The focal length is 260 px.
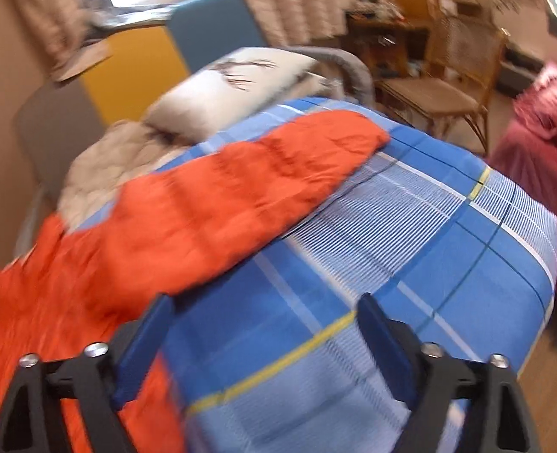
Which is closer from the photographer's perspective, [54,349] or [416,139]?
[54,349]

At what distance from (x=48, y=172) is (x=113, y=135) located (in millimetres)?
351

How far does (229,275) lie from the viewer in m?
0.246

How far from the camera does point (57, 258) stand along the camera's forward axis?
0.288 m

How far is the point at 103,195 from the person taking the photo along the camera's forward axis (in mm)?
658

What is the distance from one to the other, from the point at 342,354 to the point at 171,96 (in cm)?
75.4

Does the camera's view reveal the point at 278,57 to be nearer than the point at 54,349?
No

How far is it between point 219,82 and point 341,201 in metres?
0.583

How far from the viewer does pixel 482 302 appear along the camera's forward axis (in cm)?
16.1

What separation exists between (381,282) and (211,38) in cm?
108.1

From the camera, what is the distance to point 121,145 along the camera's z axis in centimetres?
71.3

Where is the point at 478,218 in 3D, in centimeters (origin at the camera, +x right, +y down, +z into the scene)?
(20.5, -0.8, 21.3)

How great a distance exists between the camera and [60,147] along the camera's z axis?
705 mm

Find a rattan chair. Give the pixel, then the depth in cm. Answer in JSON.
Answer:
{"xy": [444, 83], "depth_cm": 84.1}

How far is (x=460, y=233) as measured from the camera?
209mm

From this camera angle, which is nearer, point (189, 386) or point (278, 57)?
point (189, 386)

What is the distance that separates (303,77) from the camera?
0.799 meters

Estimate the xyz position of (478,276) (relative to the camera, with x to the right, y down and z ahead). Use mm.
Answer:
(173, 42, 176)

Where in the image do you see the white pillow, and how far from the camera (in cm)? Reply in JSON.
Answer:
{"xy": [235, 87], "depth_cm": 64.7}

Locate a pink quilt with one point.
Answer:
(555, 147)
